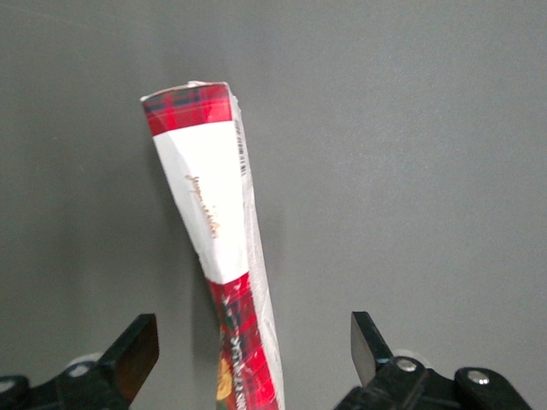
Point to the box, then give the depth in inches. (218, 248), 6.2 inches
